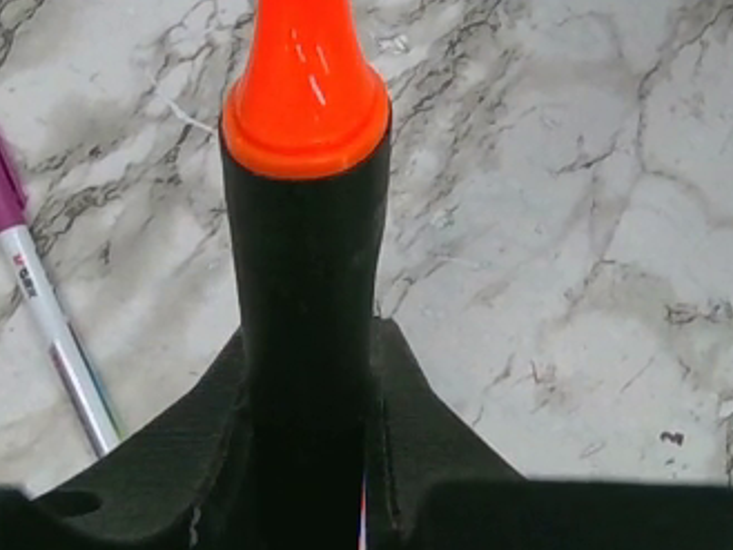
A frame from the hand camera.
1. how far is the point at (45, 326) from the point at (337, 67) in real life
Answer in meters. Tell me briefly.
A string stretched from the point at (337, 67) to the point at (45, 326) would measure 0.244 m.
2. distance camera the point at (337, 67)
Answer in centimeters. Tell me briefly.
The point at (337, 67) appears at a camera distance of 7.7 cm.
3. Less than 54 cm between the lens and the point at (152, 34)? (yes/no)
yes
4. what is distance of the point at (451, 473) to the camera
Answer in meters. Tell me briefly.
Measured from the camera, the point at (451, 473) is 0.084 m away.
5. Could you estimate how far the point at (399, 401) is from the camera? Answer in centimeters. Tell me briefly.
The point at (399, 401) sits 10.4 cm from the camera.
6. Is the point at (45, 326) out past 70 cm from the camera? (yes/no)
no
